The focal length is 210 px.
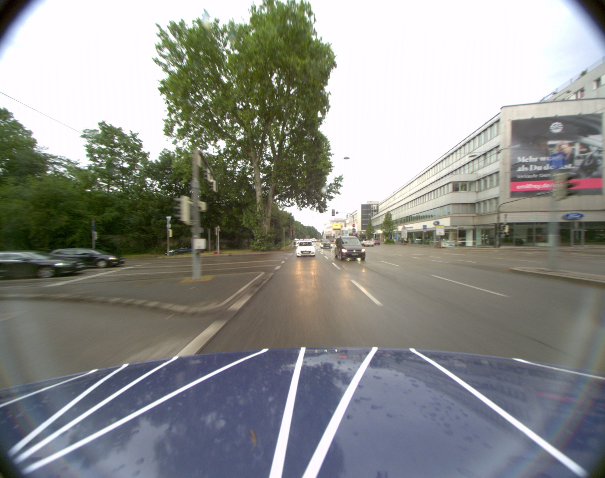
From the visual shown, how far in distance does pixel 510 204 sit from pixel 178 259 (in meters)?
41.5

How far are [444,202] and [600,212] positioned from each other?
16.4 m

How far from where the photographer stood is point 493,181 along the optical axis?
30.9m

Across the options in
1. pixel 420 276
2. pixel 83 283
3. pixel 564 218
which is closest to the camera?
pixel 420 276

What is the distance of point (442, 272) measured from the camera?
9.66 metres

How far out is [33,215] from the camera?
2113 centimetres

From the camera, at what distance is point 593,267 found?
10.5 metres

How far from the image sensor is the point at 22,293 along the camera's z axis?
7495 millimetres

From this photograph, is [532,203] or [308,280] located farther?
[532,203]

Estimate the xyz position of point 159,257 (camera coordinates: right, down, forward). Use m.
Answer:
(-16.30, 1.77, 23.97)

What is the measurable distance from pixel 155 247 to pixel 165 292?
29.6 meters

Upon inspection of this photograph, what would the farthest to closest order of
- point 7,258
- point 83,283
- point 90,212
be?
point 90,212, point 7,258, point 83,283

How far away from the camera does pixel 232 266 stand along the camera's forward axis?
14.7 metres

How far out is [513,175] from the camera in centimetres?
2791

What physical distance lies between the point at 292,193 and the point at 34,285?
860 inches

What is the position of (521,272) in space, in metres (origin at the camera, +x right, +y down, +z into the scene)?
(8.69, 1.22, 8.47)

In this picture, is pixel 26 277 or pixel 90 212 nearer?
pixel 26 277

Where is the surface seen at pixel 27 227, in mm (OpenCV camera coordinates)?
(-28033, -1374, 21550)

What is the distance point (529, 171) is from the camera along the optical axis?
27.6m

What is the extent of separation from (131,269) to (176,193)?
82.1 feet

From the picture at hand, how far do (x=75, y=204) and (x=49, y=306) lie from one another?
25.6 metres

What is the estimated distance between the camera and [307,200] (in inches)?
1440

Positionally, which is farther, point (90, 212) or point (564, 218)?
point (564, 218)
